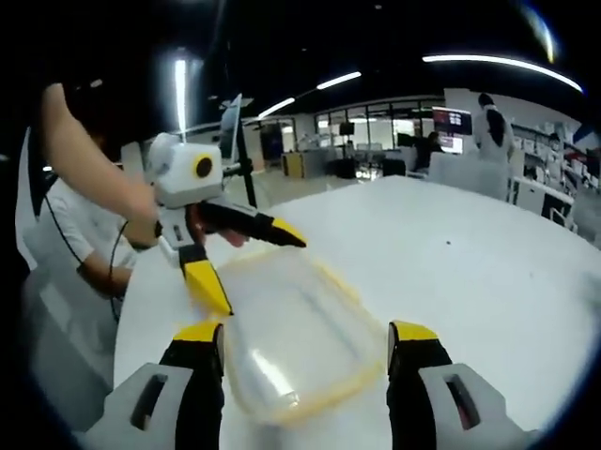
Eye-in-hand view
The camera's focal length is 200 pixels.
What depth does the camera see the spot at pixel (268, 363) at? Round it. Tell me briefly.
7 inches or so.
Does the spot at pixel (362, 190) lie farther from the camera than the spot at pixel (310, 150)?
no
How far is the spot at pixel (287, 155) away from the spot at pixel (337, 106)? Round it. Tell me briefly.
Around 87 inches, point to point.
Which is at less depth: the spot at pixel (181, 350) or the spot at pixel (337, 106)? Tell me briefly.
Looks like the spot at pixel (181, 350).
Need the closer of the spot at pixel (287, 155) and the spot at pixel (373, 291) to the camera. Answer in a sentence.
The spot at pixel (373, 291) sits closer.
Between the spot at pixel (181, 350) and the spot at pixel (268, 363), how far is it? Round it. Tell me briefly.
Best guess: 5 inches.
